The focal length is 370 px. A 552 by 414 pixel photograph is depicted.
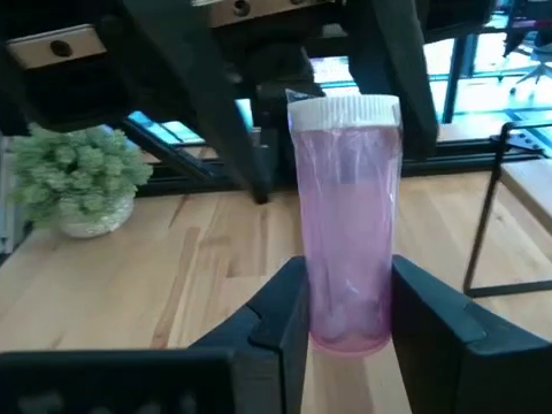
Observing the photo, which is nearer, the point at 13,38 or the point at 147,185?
the point at 13,38

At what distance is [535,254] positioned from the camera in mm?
388

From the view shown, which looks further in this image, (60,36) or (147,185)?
(147,185)

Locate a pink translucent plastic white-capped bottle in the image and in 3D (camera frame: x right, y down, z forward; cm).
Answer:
[347,217], at (1.8, 0.3, 8.9)

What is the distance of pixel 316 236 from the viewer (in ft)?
0.307

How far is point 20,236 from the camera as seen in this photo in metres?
0.511

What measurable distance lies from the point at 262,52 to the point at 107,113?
60 mm

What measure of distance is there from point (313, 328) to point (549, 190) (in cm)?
23.4

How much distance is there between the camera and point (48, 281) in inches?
17.36

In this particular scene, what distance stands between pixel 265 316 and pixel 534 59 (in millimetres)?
3992

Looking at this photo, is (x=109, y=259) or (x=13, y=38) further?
(x=109, y=259)

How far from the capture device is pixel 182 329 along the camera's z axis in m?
0.364

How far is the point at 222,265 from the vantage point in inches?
17.06

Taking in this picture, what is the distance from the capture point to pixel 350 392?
29.1 centimetres

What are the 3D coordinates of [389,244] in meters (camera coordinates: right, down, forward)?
(0.029, 0.010, 0.093)

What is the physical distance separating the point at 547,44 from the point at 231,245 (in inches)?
147.59

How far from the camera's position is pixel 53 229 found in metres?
0.528

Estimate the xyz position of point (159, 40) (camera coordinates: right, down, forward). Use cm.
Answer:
(-2.8, -4.1, 9.4)
